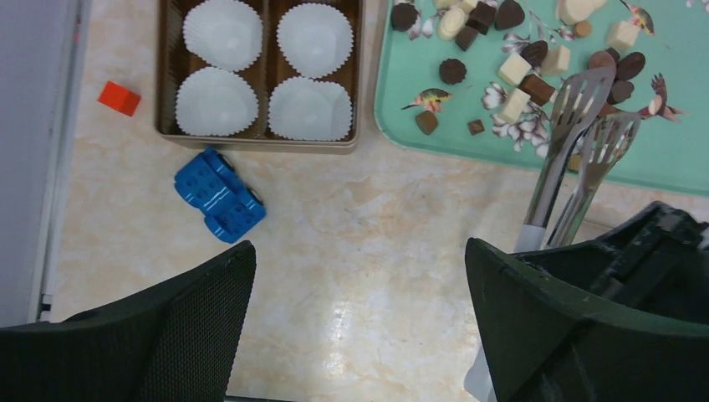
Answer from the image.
Operator: Starting from the middle of the photo, should the arm slide right or left to touch the blue toy car?
Robot: left
Operator: In a left-right flipped copy of this image, is the blue toy car to the right or left of the gripper?
Robot: right
Operator: If you push the orange block at <116, 96> sideways from its left side, as seen from the camera, does it move toward the gripper or away from the gripper?
Robot: toward the gripper
